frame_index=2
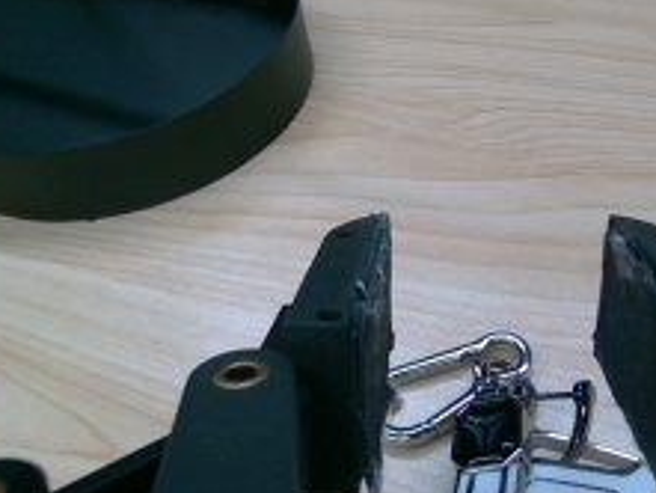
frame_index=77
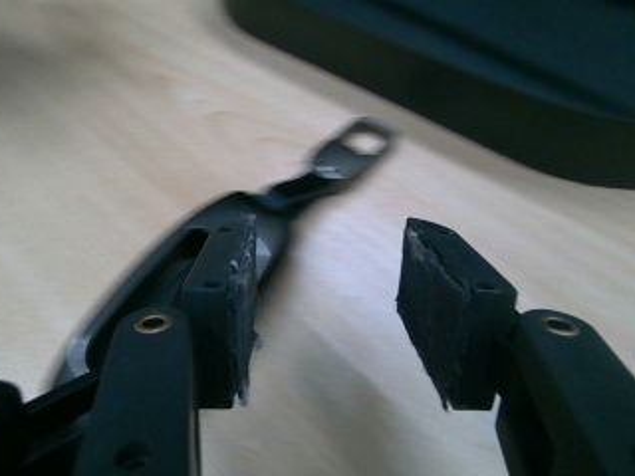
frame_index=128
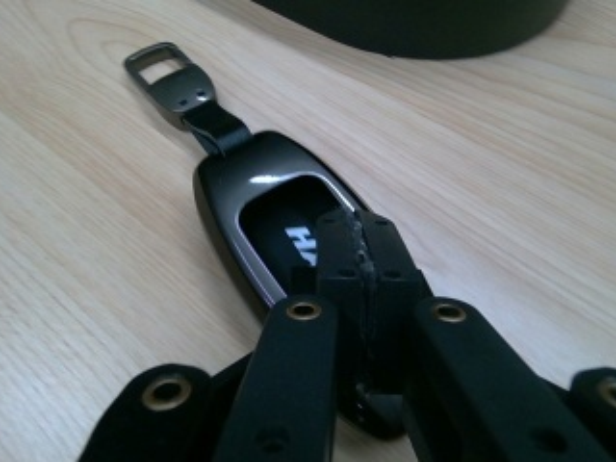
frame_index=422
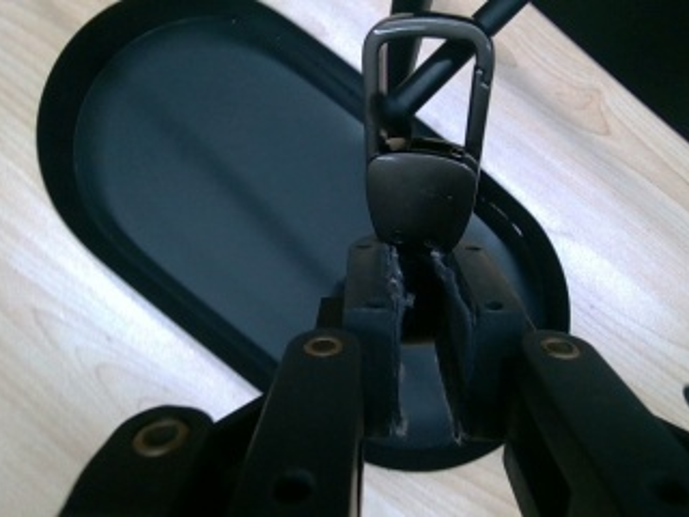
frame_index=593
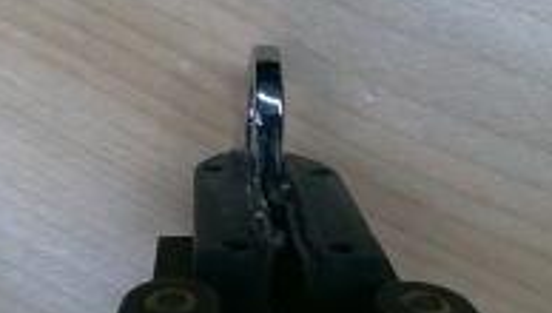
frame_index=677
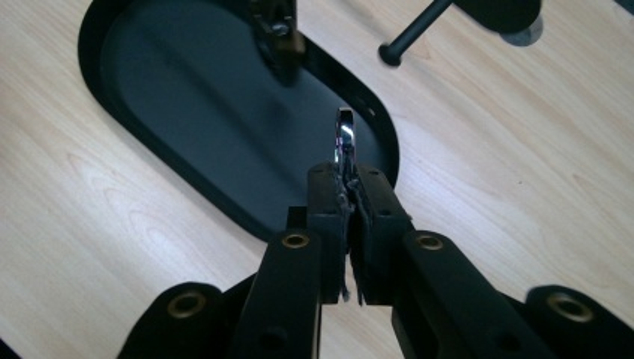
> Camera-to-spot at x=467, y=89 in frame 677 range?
31 cm or so.
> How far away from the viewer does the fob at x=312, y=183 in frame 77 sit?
Its depth is about 16 cm.
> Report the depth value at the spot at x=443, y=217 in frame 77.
Looks like 16 cm.
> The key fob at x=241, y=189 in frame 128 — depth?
About 10 cm.
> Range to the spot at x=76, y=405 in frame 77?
6 cm from the camera.
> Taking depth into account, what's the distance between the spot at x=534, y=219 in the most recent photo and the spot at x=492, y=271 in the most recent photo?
Somewhere around 6 cm.
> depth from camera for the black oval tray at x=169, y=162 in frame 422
Close to 26 cm.
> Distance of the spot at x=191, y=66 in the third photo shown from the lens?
Maybe 15 cm.
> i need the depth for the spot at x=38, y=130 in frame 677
The depth is 28 cm.
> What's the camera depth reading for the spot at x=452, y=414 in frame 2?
The spot at x=452, y=414 in frame 2 sits about 16 cm away.
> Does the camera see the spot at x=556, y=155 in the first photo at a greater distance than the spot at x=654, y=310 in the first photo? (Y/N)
Y.
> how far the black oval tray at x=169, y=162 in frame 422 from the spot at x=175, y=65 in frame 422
Just about 5 cm.
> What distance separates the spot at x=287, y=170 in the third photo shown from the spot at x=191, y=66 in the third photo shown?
My estimate is 7 cm.
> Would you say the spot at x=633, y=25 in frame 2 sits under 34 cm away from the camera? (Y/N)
Y.
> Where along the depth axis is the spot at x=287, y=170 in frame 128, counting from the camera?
Roughly 10 cm from the viewpoint.
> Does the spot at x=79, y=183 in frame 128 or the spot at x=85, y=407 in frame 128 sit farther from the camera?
The spot at x=79, y=183 in frame 128 sits farther back.
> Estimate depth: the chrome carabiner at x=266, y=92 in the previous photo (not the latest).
The chrome carabiner at x=266, y=92 in the previous photo (not the latest) sits about 9 cm away.
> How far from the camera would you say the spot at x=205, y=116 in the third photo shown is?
It's about 12 cm away.
